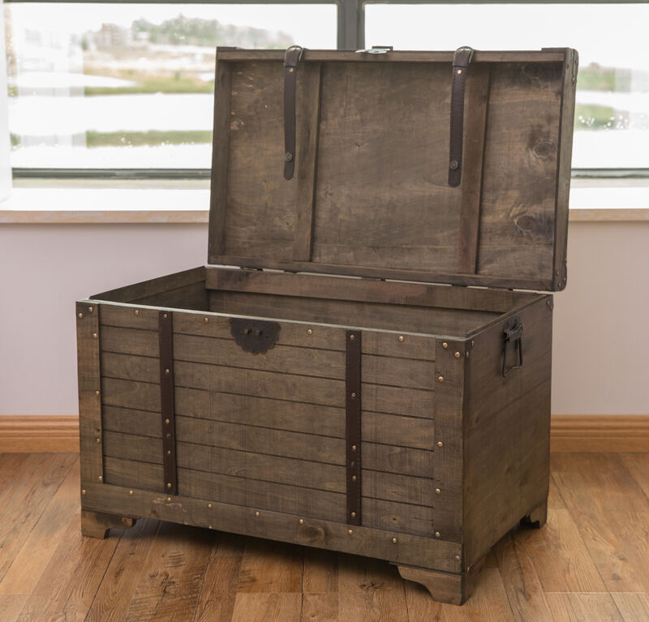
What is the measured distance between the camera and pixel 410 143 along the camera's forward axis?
2.42 m

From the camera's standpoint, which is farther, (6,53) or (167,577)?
(6,53)

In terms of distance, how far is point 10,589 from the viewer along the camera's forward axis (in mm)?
2139

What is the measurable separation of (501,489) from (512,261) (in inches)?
21.4

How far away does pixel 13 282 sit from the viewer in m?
2.91

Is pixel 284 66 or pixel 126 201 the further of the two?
pixel 126 201

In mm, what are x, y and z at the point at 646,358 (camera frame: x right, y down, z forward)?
(956, 142, 2906)

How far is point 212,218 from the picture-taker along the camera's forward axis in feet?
8.49

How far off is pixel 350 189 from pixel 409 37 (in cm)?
78

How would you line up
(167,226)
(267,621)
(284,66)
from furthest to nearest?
(167,226) → (284,66) → (267,621)

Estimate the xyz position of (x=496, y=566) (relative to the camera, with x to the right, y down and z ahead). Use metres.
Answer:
(0.39, 0.58, 2.24)

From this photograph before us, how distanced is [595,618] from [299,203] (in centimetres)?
122

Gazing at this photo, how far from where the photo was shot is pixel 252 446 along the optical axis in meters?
2.18

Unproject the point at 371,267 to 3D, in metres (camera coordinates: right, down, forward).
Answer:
(0.12, -0.11, 2.50)

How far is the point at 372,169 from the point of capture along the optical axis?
2471 millimetres

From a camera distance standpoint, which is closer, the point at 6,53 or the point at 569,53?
the point at 569,53

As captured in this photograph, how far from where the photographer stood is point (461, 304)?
2.43 metres

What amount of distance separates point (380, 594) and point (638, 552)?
2.13 feet

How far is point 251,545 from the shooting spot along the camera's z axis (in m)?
2.35

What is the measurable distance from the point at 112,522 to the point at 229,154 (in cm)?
99

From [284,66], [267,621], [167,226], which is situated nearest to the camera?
[267,621]

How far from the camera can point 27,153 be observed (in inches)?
126

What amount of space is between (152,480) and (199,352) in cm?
35
